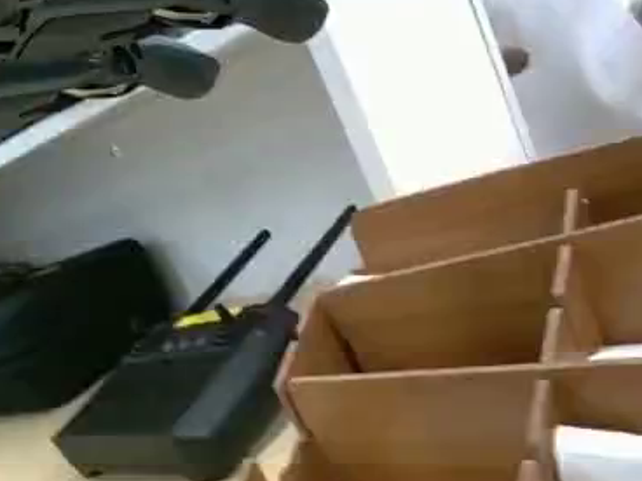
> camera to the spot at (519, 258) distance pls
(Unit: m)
0.254 metres.
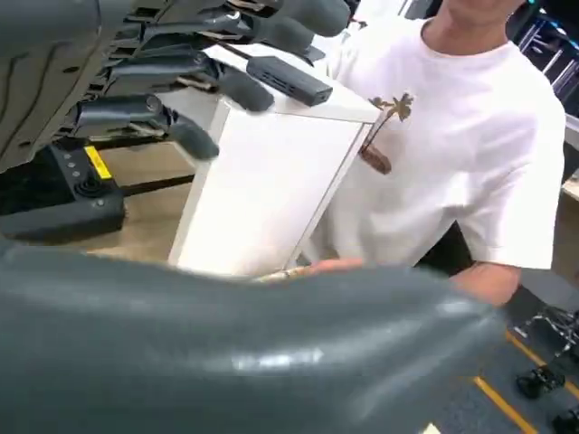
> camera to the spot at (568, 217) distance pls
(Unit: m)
2.439 metres.
